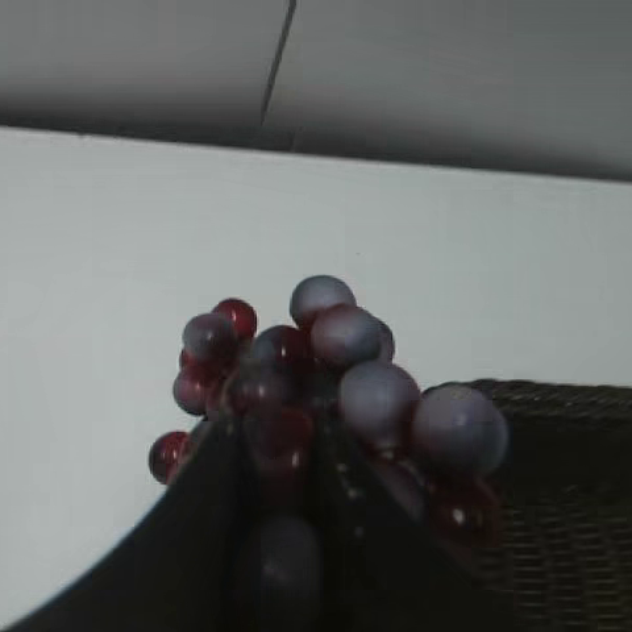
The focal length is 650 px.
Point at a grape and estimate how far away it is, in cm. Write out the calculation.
Location: (461, 433)
Endpoints: (415, 415), (506, 445)
Apparent span = √((506 − 415)² + (445 − 415)²) = 96 px
Physical span ≈ 1.7 cm
Depth = focal length × physical span / apparent span = 650 × 1.7 / 96 = 11.5 cm
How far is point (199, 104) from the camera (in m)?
0.506
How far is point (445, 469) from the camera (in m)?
0.117
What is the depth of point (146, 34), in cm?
45.0
